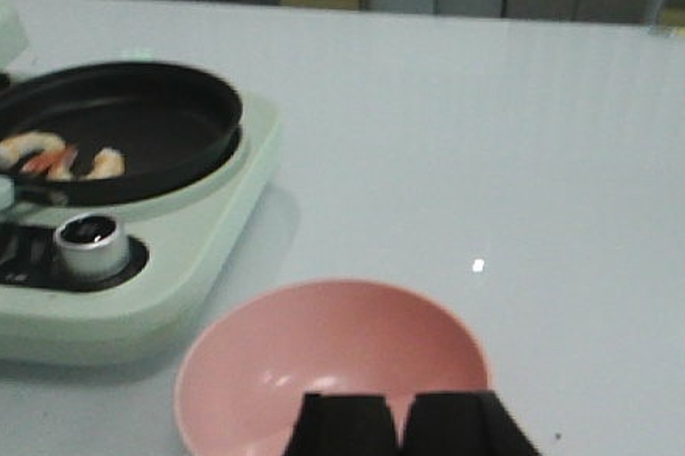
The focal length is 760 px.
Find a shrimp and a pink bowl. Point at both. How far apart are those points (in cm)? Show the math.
Shrimp: at (11, 148), depth ≈ 48.0 cm
Pink bowl: at (330, 335), depth ≈ 38.3 cm
Difference across the image ≈ 23.3 cm
Depth difference = 48.0 - 38.3 = 9.7 cm
Distance = sqrt(difference across the image^2 + depth difference^2) = sqrt(23.3^2 + 9.7^2) = 25.2 cm
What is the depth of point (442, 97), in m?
0.730
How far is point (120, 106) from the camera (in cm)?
55.4
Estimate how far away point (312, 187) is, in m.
0.579
